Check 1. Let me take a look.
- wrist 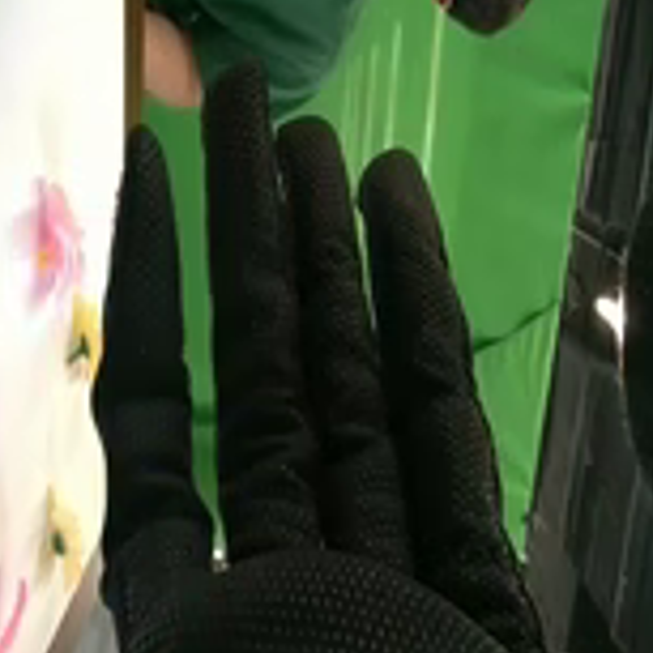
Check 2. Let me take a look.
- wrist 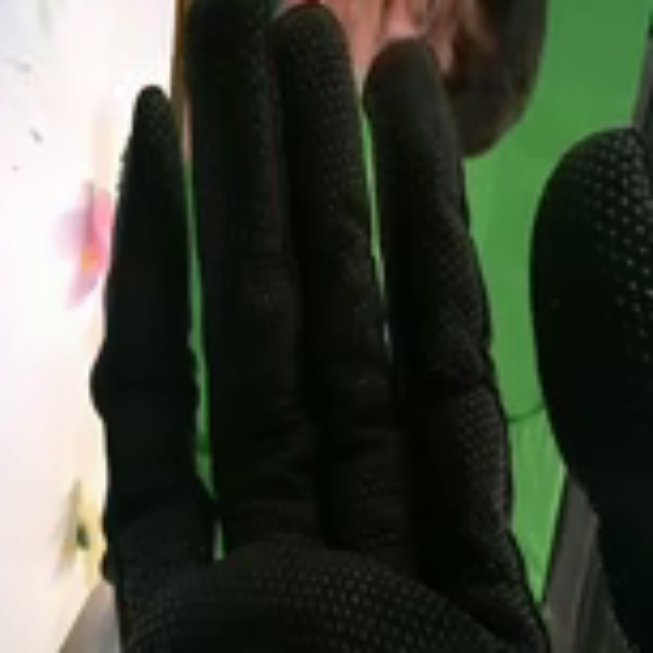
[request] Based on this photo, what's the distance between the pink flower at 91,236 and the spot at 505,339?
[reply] I'd say 4.2 feet.
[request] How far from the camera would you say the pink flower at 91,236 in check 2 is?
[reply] About 1.1 feet.
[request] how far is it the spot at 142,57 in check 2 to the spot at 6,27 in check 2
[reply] It comes to 0.5 feet.
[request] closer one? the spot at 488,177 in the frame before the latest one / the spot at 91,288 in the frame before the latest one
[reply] The spot at 91,288 in the frame before the latest one is closer.
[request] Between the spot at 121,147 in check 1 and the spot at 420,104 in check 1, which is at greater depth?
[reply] The farther one is the spot at 420,104 in check 1.
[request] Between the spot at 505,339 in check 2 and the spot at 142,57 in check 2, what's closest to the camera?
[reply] Closer: the spot at 142,57 in check 2
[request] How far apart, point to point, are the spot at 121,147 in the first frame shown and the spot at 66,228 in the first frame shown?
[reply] Approximately 0.4 feet.
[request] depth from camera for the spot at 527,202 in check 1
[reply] 4.5 feet or so.
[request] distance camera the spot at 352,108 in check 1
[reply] I'd estimate 4.4 feet.
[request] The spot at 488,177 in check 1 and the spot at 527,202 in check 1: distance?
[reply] I'd say 0.4 feet.
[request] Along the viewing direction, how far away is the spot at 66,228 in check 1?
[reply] It's about 1.0 feet away.
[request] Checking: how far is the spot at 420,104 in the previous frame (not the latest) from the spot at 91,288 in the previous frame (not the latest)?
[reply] Roughly 3.7 feet in a straight line.
